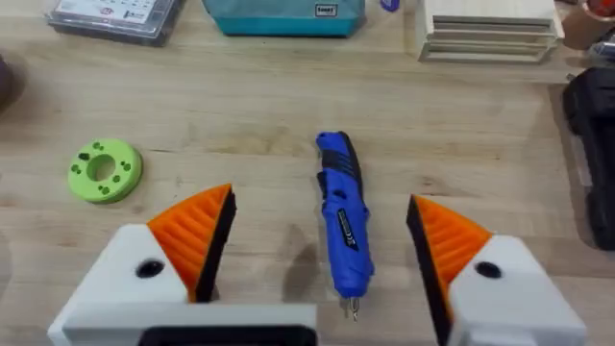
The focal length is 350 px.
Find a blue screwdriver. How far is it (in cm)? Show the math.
Location: (340, 182)
Edge pixels: (333, 132), (359, 306)
Span in pixels = sqrt((359 - 333)**2 + (306 - 132)**2) = 176 px
Physical span ~ 21.4 cm
Depth = focal length * physical span / span in pixels = 350 * 21.4 / 176 = 42.6 cm
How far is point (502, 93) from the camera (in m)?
0.515
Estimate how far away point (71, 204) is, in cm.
46.3
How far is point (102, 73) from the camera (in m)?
0.542
